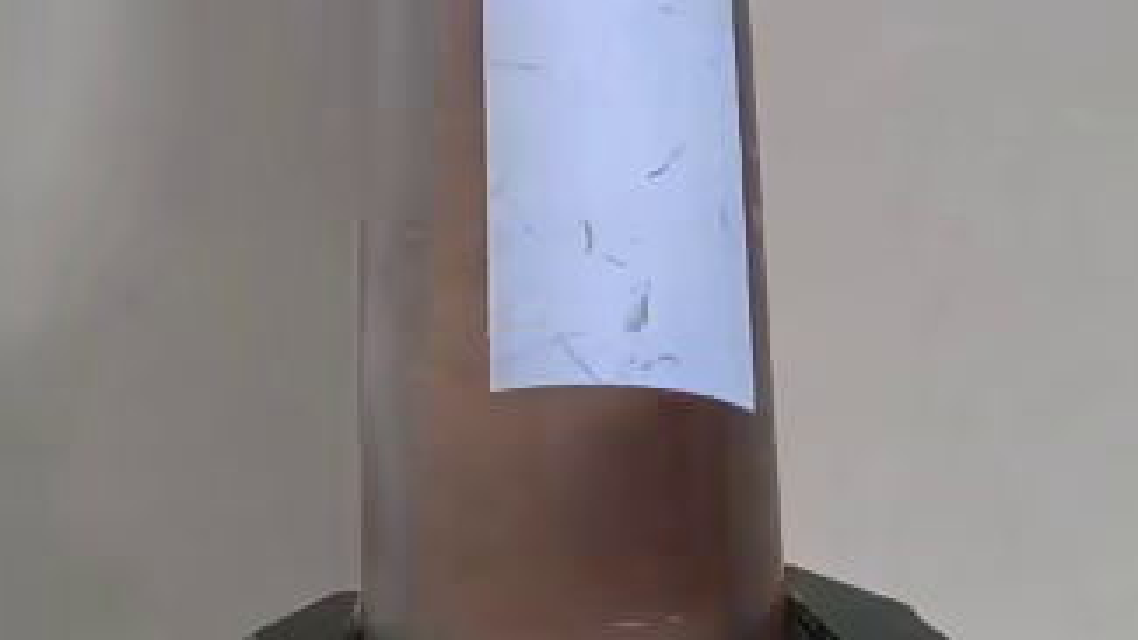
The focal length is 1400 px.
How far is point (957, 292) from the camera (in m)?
0.145
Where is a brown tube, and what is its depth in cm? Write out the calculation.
Pixel: (569, 431)
Edges: (361, 309), (760, 293)
Span in the image = √((760 - 361)² + (309 - 293)²) = 399 px
True span ≈ 2.4 cm
Depth = focal length · true span / span in the image = 1400 · 2.4 / 399 = 8.4 cm
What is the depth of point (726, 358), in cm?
8.2
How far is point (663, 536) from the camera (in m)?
0.079
